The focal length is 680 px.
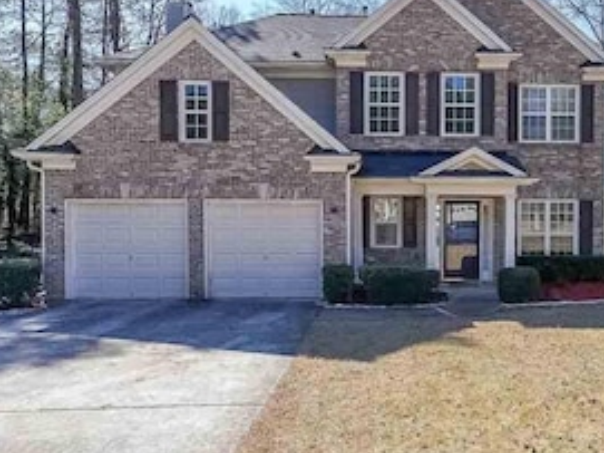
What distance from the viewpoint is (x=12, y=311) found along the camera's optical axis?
14569 millimetres

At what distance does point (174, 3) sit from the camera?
64.9ft

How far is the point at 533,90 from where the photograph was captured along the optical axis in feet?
58.0

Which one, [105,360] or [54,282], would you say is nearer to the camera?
[105,360]

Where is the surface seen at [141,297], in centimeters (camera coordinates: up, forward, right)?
(-160, 1559, -347)

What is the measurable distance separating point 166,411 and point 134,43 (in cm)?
2733

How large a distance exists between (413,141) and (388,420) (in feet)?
39.6

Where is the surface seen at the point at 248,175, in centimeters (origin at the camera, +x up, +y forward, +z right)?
(112, 1524, -110)

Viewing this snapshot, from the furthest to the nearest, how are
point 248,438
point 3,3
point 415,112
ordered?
point 3,3 → point 415,112 → point 248,438

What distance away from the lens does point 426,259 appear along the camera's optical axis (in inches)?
658

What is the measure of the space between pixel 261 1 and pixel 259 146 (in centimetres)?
2250

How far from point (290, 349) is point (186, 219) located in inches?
249

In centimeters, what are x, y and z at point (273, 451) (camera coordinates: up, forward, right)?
(-187, 565, -21)

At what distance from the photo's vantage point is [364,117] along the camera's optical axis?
1754cm

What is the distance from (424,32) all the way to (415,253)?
5.70 m

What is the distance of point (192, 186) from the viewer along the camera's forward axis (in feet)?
50.4

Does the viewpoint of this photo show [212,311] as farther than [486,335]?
Yes

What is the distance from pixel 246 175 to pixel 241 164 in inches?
10.4

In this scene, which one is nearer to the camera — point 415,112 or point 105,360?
point 105,360

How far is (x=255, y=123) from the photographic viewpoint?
50.0 feet

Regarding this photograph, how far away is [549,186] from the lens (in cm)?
1741

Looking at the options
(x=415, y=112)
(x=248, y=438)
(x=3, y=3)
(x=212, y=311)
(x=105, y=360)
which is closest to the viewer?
(x=248, y=438)

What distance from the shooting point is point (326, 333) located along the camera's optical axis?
11.0m
